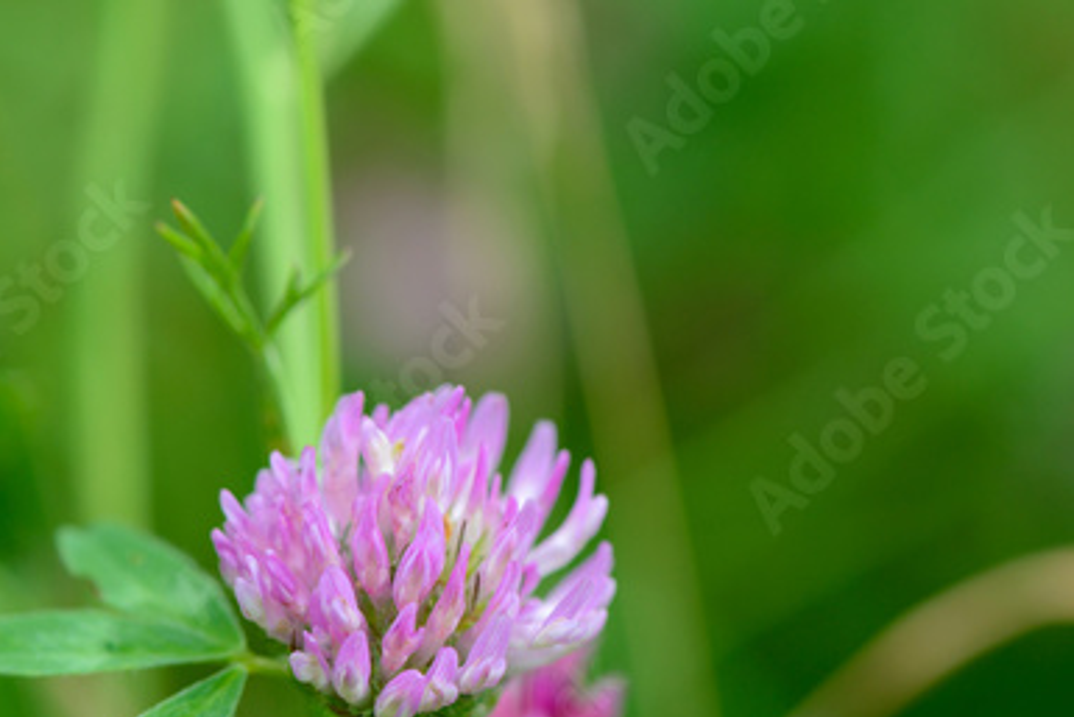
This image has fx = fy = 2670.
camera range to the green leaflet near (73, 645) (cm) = 17.6
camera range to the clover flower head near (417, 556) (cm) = 16.5
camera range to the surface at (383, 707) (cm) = 16.3
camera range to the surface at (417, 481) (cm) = 16.9
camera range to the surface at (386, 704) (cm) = 16.3
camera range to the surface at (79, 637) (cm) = 17.7
